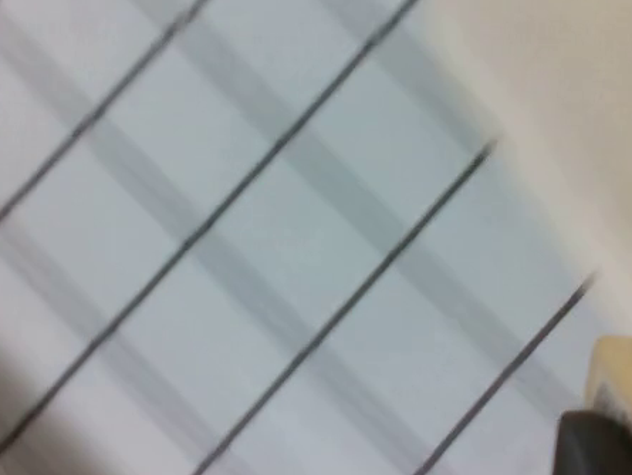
Measured from the camera, the closer of point (387, 447) and point (51, 64) is point (387, 447).
The distance from the camera to point (212, 391) is 11.2 in.
Point (382, 320) has a depth from the camera of 11.2 in.
As the crow flies, point (423, 140) to point (198, 440) is 5.0 in.
The photo places point (127, 31) at a depth of 12.9 in.
The distance from the camera to point (198, 440) is 11.1 in.
The scene depth at point (423, 140) is 11.9 in.
